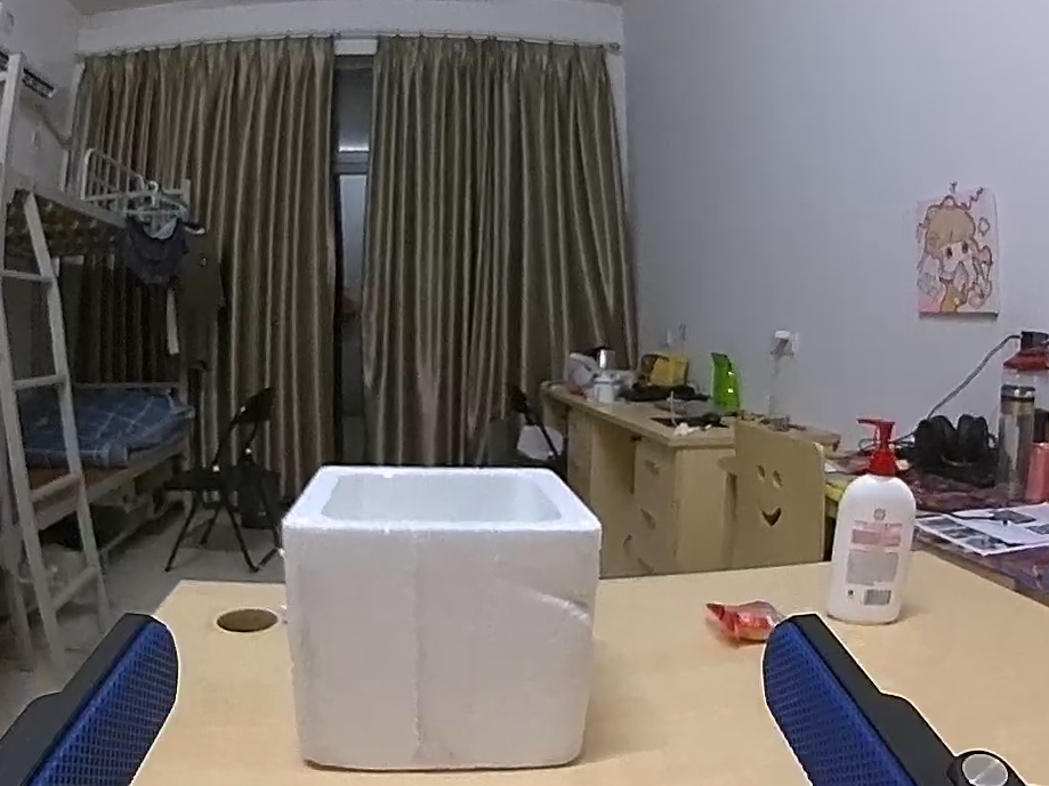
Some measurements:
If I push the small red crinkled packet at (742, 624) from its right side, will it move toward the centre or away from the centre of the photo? toward the centre
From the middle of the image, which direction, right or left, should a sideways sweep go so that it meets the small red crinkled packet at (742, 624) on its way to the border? right
